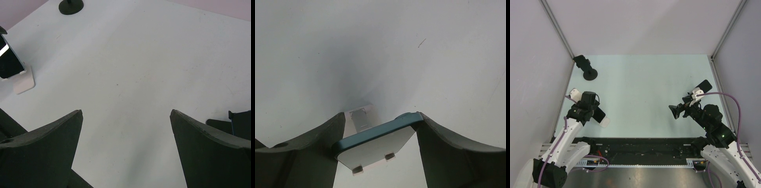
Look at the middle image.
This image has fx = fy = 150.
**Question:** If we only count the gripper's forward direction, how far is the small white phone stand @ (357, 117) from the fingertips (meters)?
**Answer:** 0.049 m along the approach axis.

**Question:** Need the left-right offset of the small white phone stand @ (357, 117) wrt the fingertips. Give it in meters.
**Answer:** About 0.037 m to the left.

